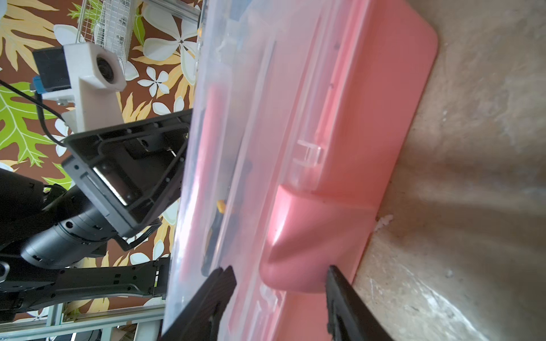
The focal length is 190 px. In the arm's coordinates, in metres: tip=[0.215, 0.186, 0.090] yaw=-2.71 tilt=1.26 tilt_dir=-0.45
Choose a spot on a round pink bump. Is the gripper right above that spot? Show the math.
Round pink bump: pixel (301, 236)
Where the gripper would land: (286, 278)
Gap right in the picture ≈ 0.013 m
Gap up in the picture ≈ 0.018 m
Picture right, in the arm's axes = (cos(yaw), sin(yaw)) = (cos(-2.71), sin(-2.71)) = (-0.908, -0.418)
Picture up, in the arm's axes = (-sin(yaw), cos(yaw)) = (0.418, -0.908)
Move = gap right × picture right + gap up × picture up = 0.013 × (-0.908, -0.418) + 0.018 × (0.418, -0.908) = (-0.004, -0.022) m
New position = tip + move = (0.215, 0.186) + (-0.004, -0.022) = (0.211, 0.164) m
Distance to move = √((-0.004)² + (-0.022)²) = 0.022 m
Lined up (within 0.02 m)? 0.022 ≥ 0.02, so no
